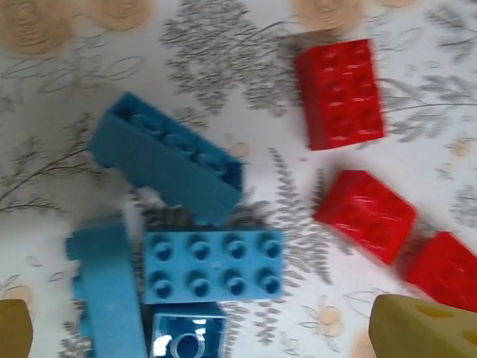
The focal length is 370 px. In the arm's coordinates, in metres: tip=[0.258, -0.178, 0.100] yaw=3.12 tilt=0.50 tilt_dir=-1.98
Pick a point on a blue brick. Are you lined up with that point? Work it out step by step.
Blue brick: pixel (161, 155)
Spot straight below the gripper: (168, 261)
Gap right in the picture ≈ -0.004 m
Gap up in the picture ≈ 0.045 m
Picture right, in the arm's axes = (cos(yaw), sin(yaw)) = (cos(3.12), sin(3.12)) = (-1.000, 0.022)
Picture up, in the arm's axes = (-sin(yaw), cos(yaw)) = (-0.022, -1.000)
Move = gap right * picture right + gap up * picture up = -0.004 * (-1.000, 0.022) + 0.045 * (-0.022, -1.000) = (0.003, -0.045) m
Goal = tip + move = (0.258, -0.178) + (0.003, -0.045) = (0.261, -0.223) m
Length of the move = sqrt(0.003^2 + (-0.045)^2) = 0.045 m
Lined up (within 0.02 m)? 0.045 >= 0.02, so no
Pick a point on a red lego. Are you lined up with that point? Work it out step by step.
Red lego: pixel (335, 75)
Spot straight below the gripper: (168, 261)
Gap right in the picture ≈ 0.079 m
Gap up in the picture ≈ 0.083 m
Picture right, in the arm's axes = (cos(yaw), sin(yaw)) = (cos(3.12), sin(3.12)) = (-1.000, 0.022)
Picture up, in the arm's axes = (-sin(yaw), cos(yaw)) = (-0.022, -1.000)
Move = gap right * picture right + gap up * picture up = 0.079 * (-1.000, 0.022) + 0.083 * (-0.022, -1.000) = (-0.081, -0.081) m
Goal = tip + move = (0.258, -0.178) + (-0.081, -0.081) = (0.177, -0.259) m
Length of the move = sqrt((-0.081)^2 + (-0.081)^2) = 0.115 m
Lined up (within 0.02 m)? 0.115 >= 0.02, so no
